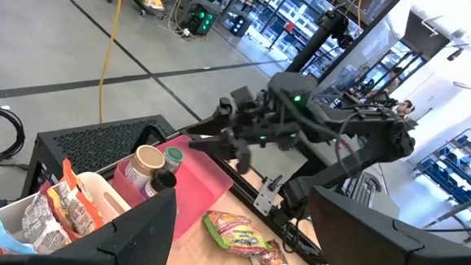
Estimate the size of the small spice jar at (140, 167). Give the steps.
True span ≈ 7.8 cm
Edges: (129, 180), (157, 149)
Apparent span = √((157 - 129)² + (180 - 149)²) = 42 px
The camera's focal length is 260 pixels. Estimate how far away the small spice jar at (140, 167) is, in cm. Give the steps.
Depth = focal length × true span / apparent span = 260 × 7.8 / 42 = 48.3 cm
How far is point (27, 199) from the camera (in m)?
0.354
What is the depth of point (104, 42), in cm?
273.2
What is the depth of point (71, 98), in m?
1.898
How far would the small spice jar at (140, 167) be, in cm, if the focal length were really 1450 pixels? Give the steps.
Depth = focal length × true span / apparent span = 1450 × 7.8 / 42 = 269.3 cm
